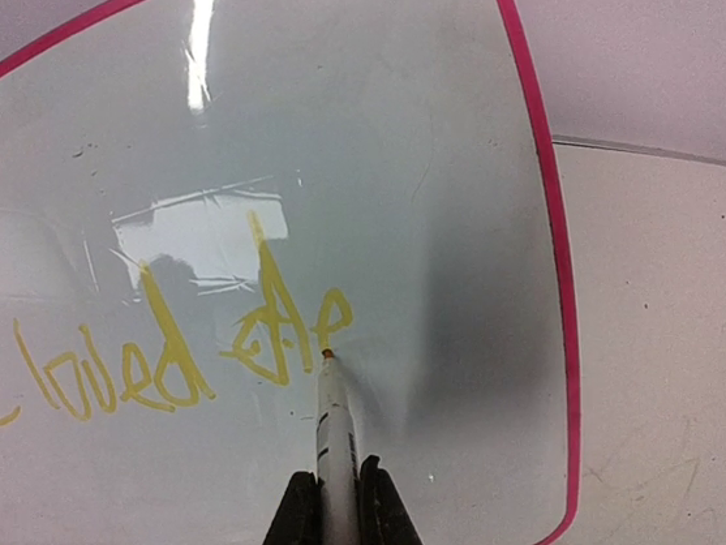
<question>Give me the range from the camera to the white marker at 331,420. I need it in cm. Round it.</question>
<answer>It's roughly 11 centimetres from the lens.</answer>
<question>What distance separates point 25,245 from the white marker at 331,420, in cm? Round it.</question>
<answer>I'd say 13 centimetres.</answer>
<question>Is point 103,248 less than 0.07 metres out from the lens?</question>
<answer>no</answer>
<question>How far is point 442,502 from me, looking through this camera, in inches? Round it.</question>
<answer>Its depth is about 7 inches.</answer>
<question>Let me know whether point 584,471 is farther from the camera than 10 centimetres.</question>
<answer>yes</answer>
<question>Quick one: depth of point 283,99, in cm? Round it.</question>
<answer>About 13 centimetres.</answer>
